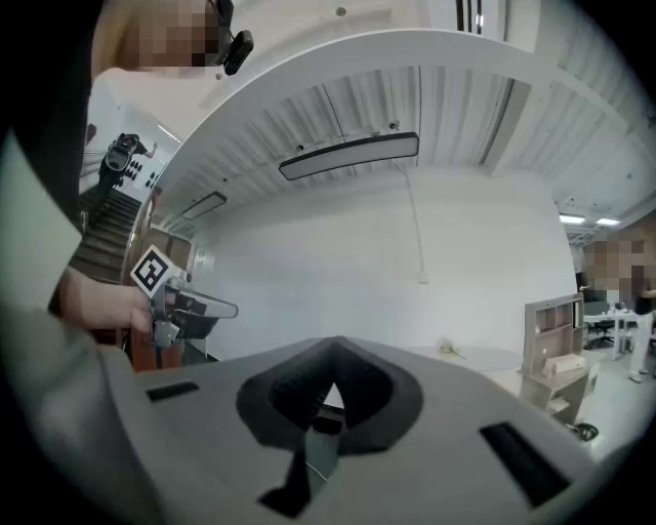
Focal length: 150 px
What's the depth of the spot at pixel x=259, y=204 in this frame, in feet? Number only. 7.4
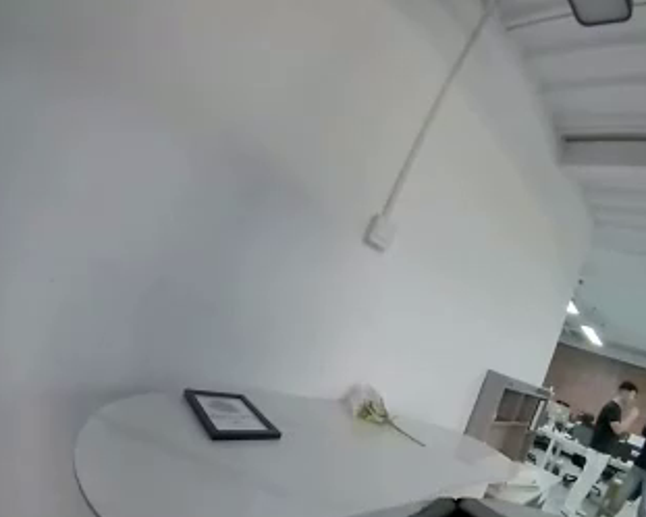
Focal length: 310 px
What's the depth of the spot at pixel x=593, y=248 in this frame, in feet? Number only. 8.3
